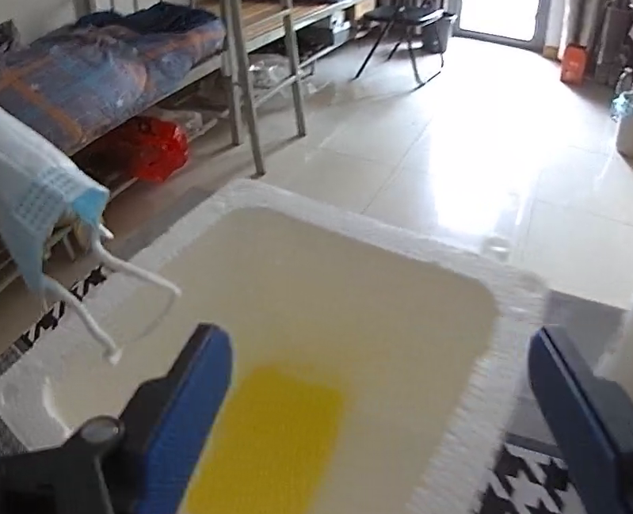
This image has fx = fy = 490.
Guess how far the point at (36,257) is from the lens. I need it in feet. Number only. 0.3
Under 3 ft from the camera, the point at (442,190)? (Y/N) N
please estimate depth for the point at (314,78)
I need it in feet. Number only. 9.0
Camera-to-point at (245,163) range? I need it in feet. Number only. 6.6
Check if the point at (504,203) is closer to camera than the point at (614,438). (Y/N) N
Let me check the distance from the point at (614,438) to the point at (314,78). I need it in feet. Number only. 9.5
